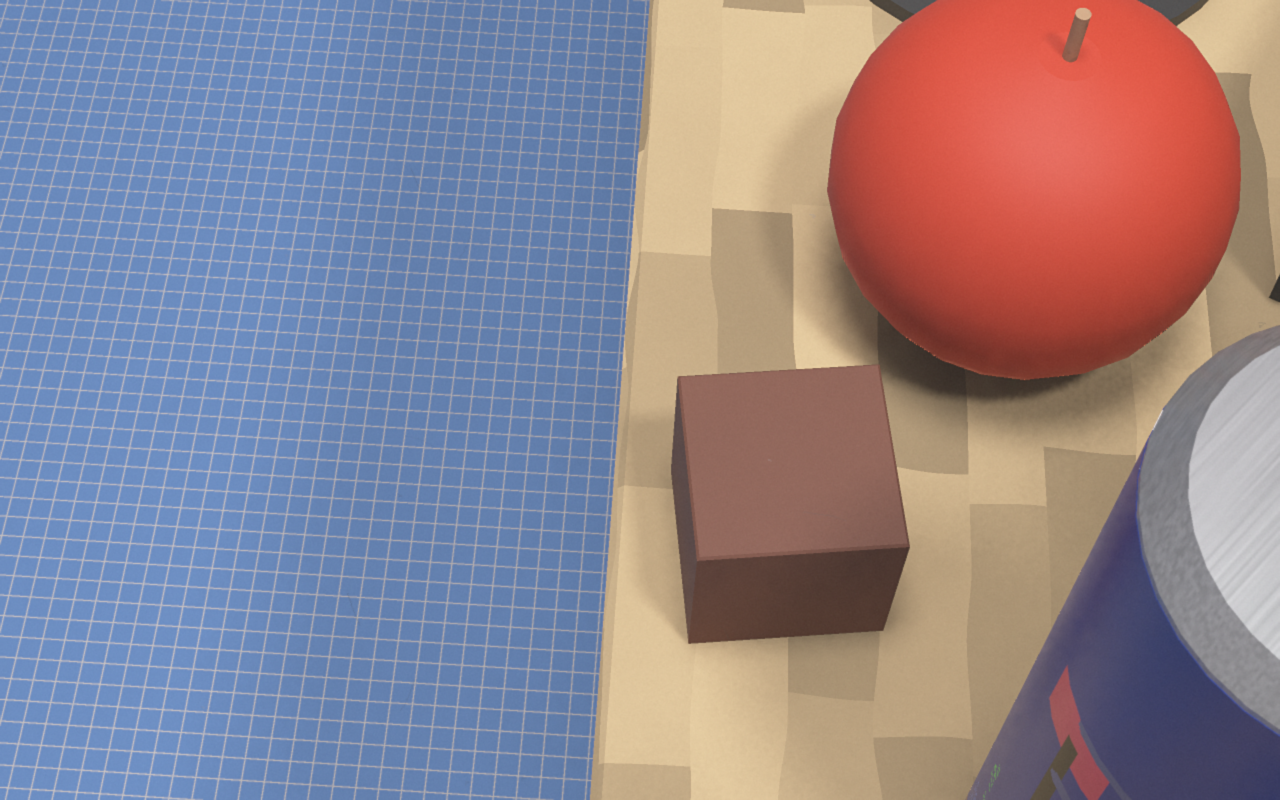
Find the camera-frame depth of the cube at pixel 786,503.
The camera is 30.6 cm from the cube at pixel 786,503.
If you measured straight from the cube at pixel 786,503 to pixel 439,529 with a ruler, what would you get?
Somewhere around 98.6 cm.
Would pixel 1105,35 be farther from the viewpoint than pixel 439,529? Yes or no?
no
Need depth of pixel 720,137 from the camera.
38.5 cm, roughly.
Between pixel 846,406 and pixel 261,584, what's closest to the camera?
Pixel 846,406 is in front.
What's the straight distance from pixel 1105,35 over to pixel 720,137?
It's about 9.2 cm.
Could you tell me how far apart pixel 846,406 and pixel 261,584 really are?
About 98.7 cm.
